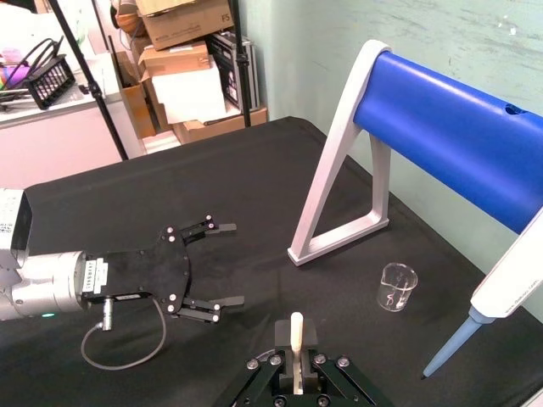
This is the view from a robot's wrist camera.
what depth is point [529, 286] at
Use inches. Roughly is fine.
=> 8 in
Estimate how far from the lens point [62, 293] is. Use inches. Roughly is fine.
=> 12 in
Depth estimate for point [277, 278], please. Use inches. Roughly is fine.
=> 18 in
Please report the distance between the lens and point [159, 344]. Use inches. Roughly is fine.
=> 15 in
What depth would a depth sensor at the camera report for point [333, 115] in inches? Roughly is fine.
=> 45 in
the depth at point [500, 257] in inches? Roughly is fine.
=> 28 in
